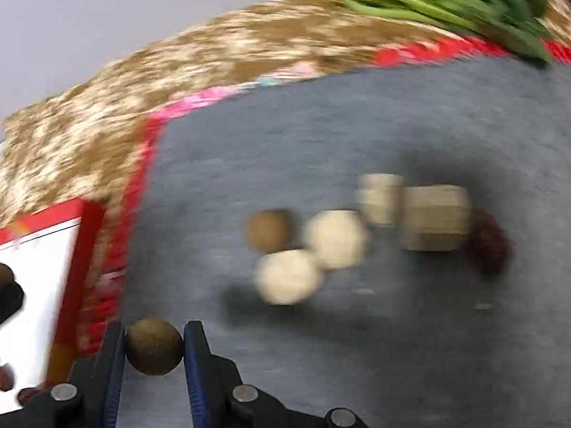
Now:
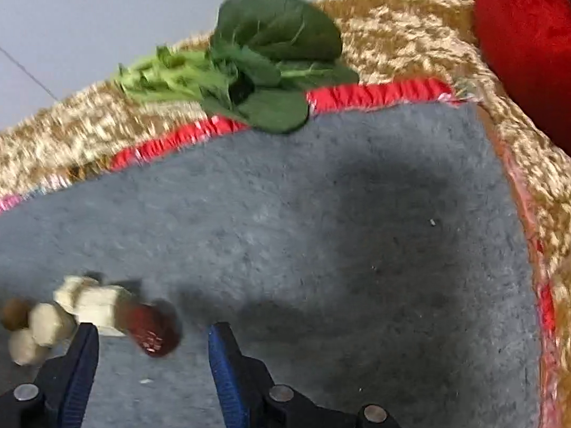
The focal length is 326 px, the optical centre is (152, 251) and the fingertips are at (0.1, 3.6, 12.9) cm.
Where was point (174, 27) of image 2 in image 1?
out of view
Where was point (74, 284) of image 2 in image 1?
[386, 182]
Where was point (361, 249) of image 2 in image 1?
out of view
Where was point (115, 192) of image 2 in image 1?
[390, 88]
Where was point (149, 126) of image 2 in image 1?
[405, 32]
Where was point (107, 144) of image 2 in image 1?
[347, 46]
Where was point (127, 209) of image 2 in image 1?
[413, 107]
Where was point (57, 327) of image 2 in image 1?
[362, 241]
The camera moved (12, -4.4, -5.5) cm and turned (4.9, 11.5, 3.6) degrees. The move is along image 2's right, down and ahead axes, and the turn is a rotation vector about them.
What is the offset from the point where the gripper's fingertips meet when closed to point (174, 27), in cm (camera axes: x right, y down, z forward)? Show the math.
Match in image 1: out of view, so can't triangulate
Depth by eye ~ 23.6 cm
Right of the camera ~ 1.9 cm
Down from the camera ~ -19.7 cm
Offset = (right, down, depth) - fingertips = (1.9, -19.7, 23.6) - (0.1, 3.6, 12.9) = (1.8, -23.3, 10.7) cm
Between the fingers? no
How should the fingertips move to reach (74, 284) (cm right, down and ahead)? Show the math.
Match in image 1: (386, 182)
Lens distortion: too large to triangulate
Depth by eye ~ 18.6 cm
Right of the camera ~ -4.6 cm
Down from the camera ~ 1.9 cm
Offset = (right, down, depth) - fingertips = (-4.6, 1.9, 18.6) - (0.1, 3.6, 12.9) = (-4.7, -1.7, 5.7) cm
Between the fingers? no
